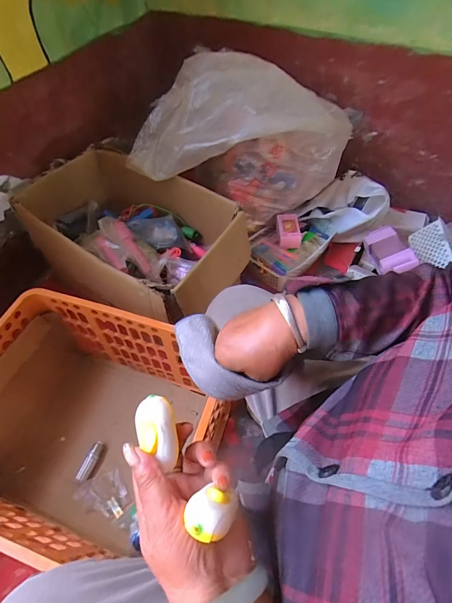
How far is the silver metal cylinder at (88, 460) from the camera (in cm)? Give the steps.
Edge pixels: (100, 441), (80, 483)
Real span ≈ 10.5 cm
Apparent span = √((100 − 80)² + (483 − 441)²) = 47 px
Focal length ≈ 330 px
Depth = focal length × real span ÷ apparent span = 330 × 10.5 ÷ 47 = 73.7 cm
